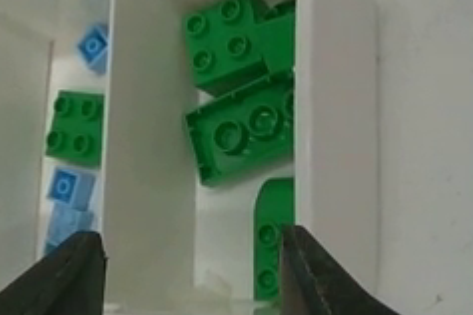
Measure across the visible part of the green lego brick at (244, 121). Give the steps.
True span ≈ 3.3 cm
Endpoints: (233, 92), (261, 167)
Span in pixels = √((261 - 233)² + (167 - 92)²) = 80 px
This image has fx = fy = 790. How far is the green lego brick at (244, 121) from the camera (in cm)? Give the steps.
Distance = focal length · true span / span in pixels = 790 · 3.3 / 80 = 32.6 cm
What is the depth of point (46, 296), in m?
0.108
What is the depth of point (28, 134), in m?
0.363
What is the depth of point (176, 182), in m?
0.313
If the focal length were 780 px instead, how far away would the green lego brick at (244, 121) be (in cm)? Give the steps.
Distance = focal length · true span / span in pixels = 780 · 3.3 / 80 = 32.2 cm
